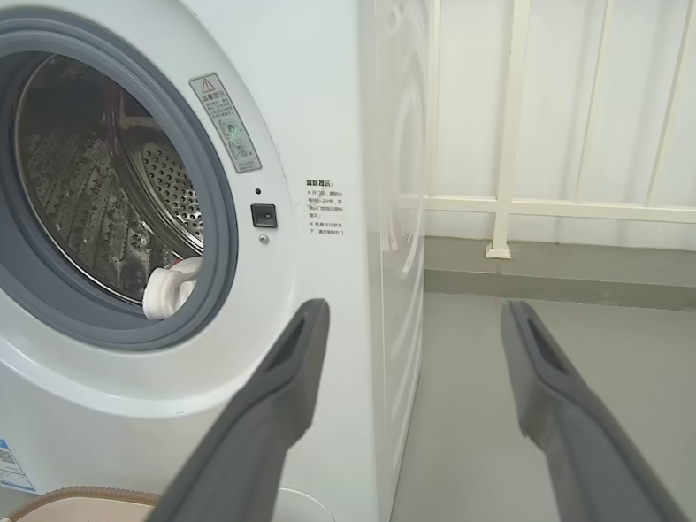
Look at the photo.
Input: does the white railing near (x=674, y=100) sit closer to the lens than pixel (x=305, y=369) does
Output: no
